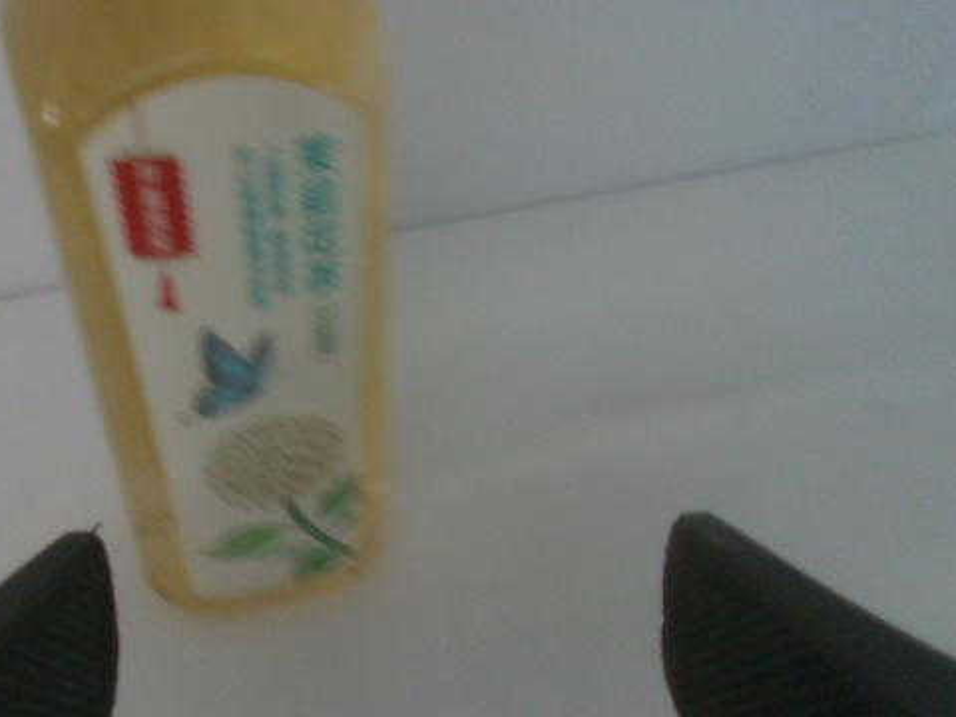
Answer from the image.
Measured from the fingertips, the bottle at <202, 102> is 7 centimeters away.
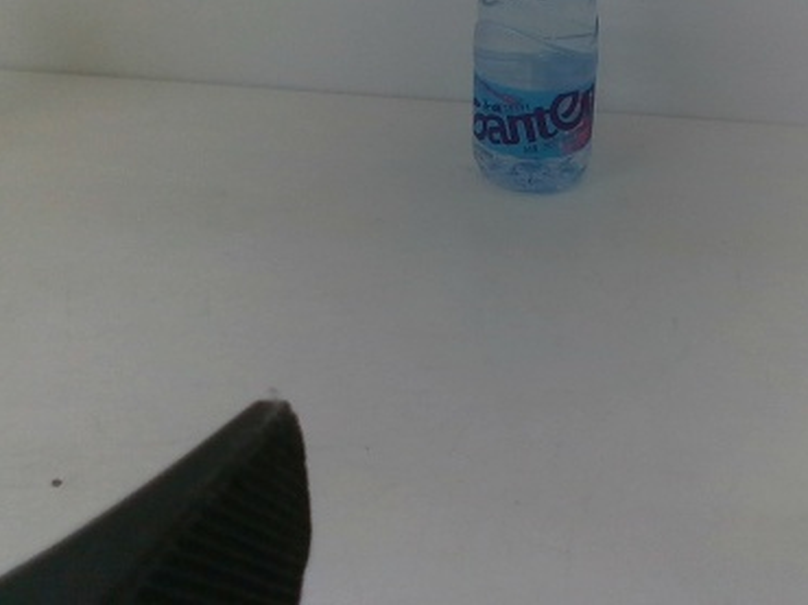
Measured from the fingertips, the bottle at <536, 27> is 40 centimeters away.
